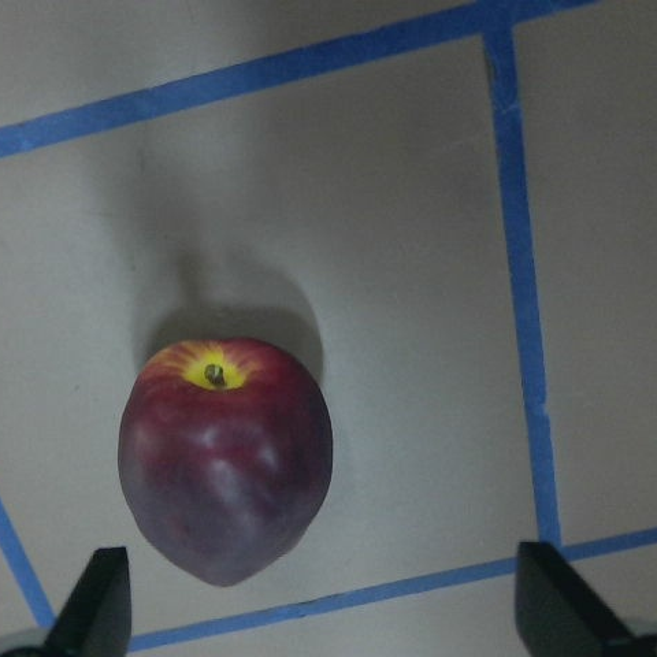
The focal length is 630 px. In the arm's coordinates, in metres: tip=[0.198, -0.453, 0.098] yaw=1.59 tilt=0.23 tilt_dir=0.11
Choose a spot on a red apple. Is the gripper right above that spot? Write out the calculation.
Red apple: at (227, 431)
Going straight down, the gripper lands at: (305, 462)
Error right in the picture ≈ -0.025 m
Error up in the picture ≈ 0.012 m
Picture right, in the arm's axes = (cos(yaw), sin(yaw)) = (cos(1.59), sin(1.59)) = (-0.019, 1.000)
Picture up, in the arm's axes = (-sin(yaw), cos(yaw)) = (-1.000, -0.019)
Move = error right · picture right + error up · picture up = -0.025 · (-0.019, 1.000) + 0.012 · (-1.000, -0.019) = (-0.012, -0.025) m
Goal = tip + move = (0.198, -0.453) + (-0.012, -0.025) = (0.186, -0.478) m
Length of the move = √((-0.012)² + (-0.025)²) = 0.028 m
Lined up (within 0.02 m)? 0.028 ≥ 0.02, so no
